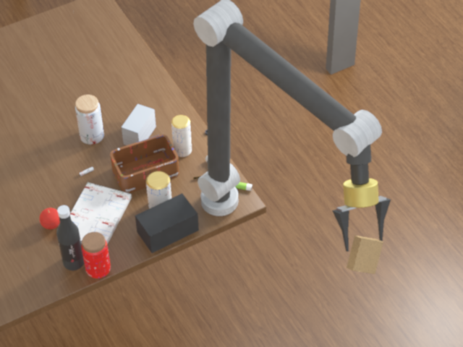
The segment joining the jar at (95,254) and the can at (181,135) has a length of 0.5 m.
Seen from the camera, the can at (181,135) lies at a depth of 3.4 m.
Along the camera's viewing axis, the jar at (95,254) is 3.1 m out.
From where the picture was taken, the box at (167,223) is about 3.2 m away.
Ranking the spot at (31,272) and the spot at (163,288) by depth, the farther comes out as the spot at (163,288).
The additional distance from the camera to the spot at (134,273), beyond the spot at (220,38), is 1.3 m.
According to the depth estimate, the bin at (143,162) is 3.5 m from the camera.
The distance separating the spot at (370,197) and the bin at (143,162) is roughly 0.9 m.
